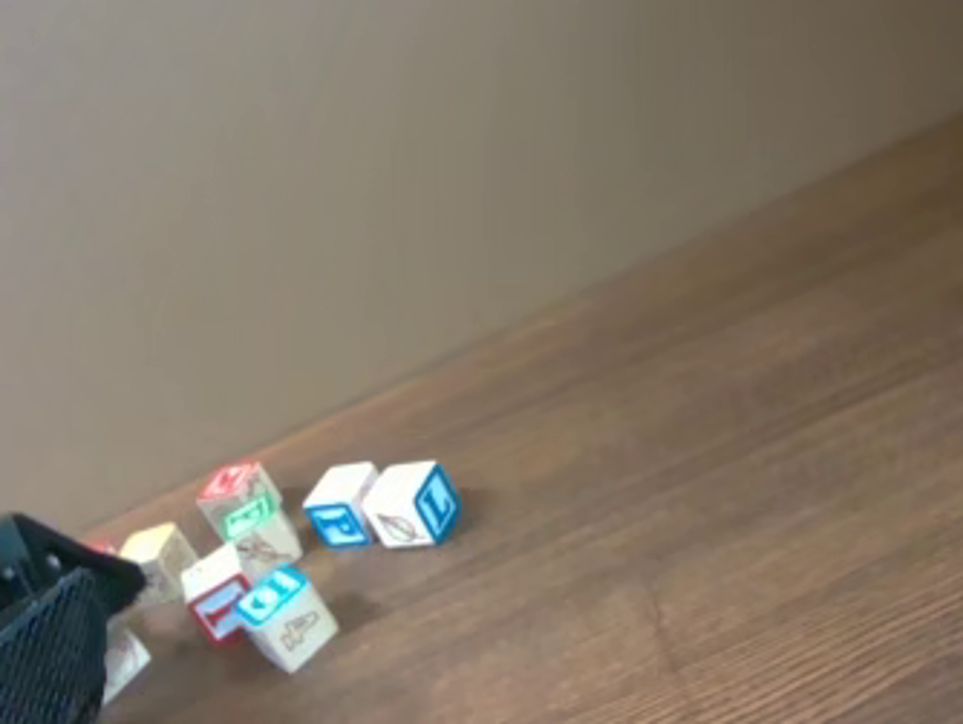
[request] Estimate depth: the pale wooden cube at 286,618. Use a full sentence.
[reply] Looking through the camera, the pale wooden cube at 286,618 is about 16.2 in away.
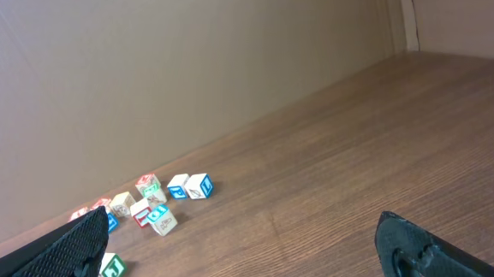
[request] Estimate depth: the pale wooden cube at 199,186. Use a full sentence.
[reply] Looking through the camera, the pale wooden cube at 199,186 is about 17.7 in away.
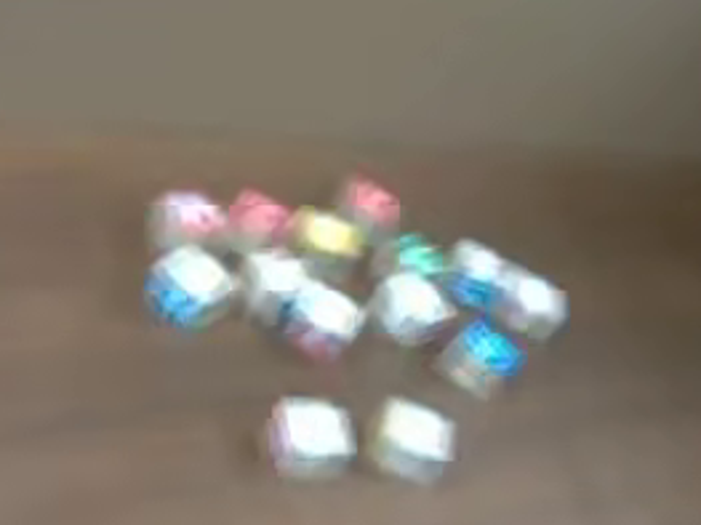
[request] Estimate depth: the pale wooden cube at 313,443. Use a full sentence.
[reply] Looking through the camera, the pale wooden cube at 313,443 is about 18.4 in away.
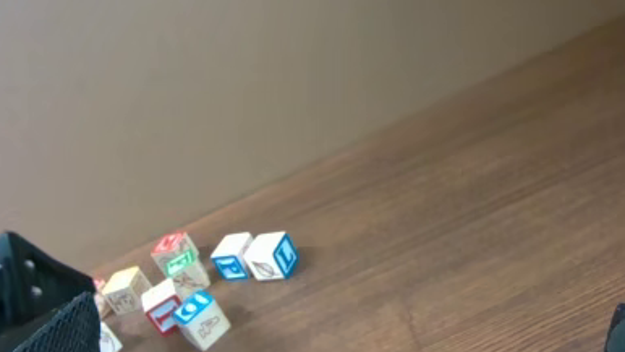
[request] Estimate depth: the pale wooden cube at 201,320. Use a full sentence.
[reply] Looking through the camera, the pale wooden cube at 201,320 is about 16.2 in away.
